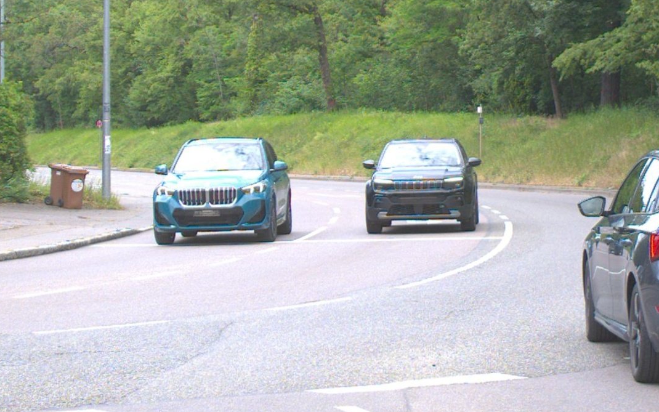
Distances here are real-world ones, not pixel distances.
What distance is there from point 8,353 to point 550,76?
64.2 metres

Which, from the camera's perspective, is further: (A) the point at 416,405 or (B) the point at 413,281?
(B) the point at 413,281

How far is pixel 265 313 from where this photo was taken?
1860 centimetres

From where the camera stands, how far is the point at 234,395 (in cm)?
1223

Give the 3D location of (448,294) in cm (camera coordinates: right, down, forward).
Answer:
(117, 86, 2070)

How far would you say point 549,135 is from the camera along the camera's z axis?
228 feet

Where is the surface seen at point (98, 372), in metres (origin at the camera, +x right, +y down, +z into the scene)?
(-1.48, 1.06, 13.50)

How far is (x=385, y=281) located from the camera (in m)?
22.7

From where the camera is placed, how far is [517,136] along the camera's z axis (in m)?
70.3

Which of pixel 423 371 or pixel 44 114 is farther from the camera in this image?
pixel 44 114

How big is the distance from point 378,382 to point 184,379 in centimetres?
122

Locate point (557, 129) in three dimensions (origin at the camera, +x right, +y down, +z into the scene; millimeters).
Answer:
(7532, -2504, 69717)

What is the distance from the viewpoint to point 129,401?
11929 millimetres

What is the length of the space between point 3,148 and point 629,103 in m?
30.2

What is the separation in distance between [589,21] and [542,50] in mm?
9891

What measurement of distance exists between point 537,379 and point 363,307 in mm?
5826

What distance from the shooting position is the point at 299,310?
18819 mm

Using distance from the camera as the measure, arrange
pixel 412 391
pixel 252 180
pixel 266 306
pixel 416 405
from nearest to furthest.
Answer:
pixel 416 405 → pixel 412 391 → pixel 266 306 → pixel 252 180

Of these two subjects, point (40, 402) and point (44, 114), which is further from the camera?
point (44, 114)

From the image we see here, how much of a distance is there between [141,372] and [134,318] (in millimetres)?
4339

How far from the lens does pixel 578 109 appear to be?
7493 centimetres

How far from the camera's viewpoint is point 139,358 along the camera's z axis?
14.4 metres

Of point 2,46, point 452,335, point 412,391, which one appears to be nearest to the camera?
point 412,391
